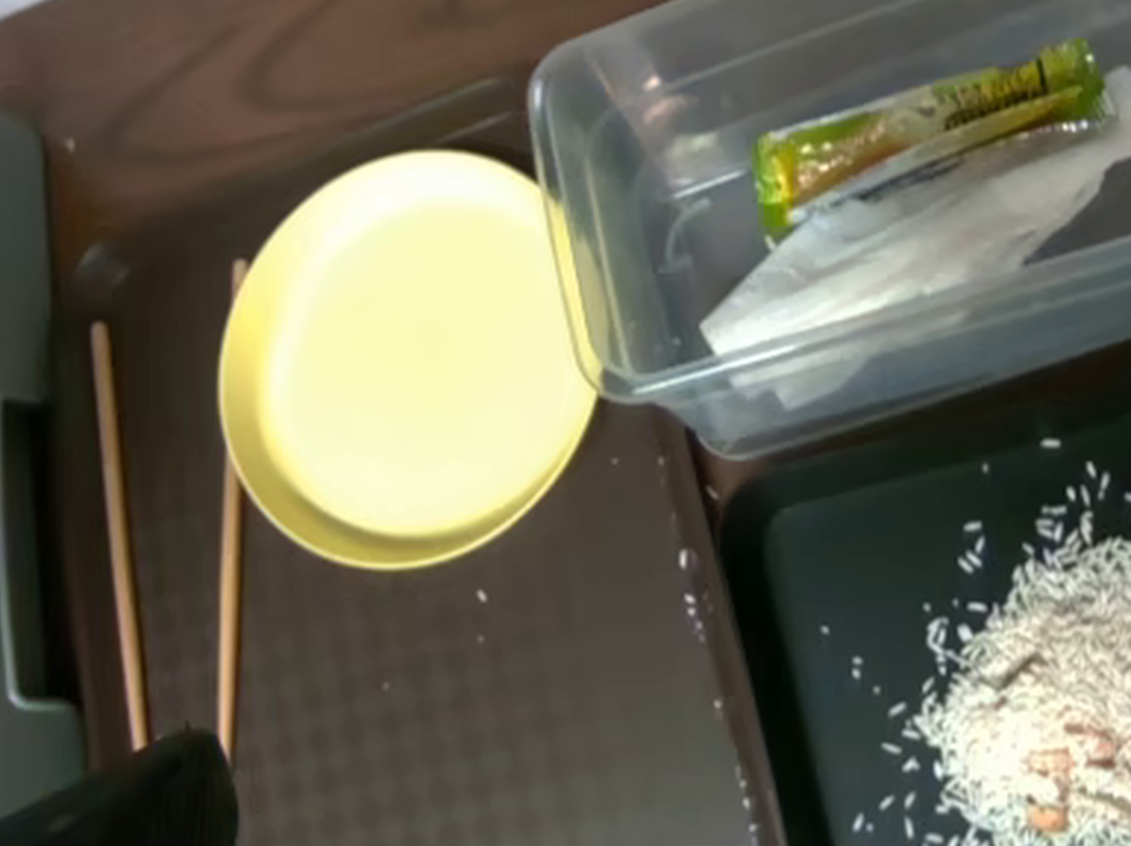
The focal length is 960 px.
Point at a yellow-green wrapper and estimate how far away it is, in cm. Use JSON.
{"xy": [976, 107], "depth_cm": 35.9}
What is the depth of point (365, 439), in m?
0.43
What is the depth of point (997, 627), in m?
0.35
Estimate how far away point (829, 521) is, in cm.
37.5
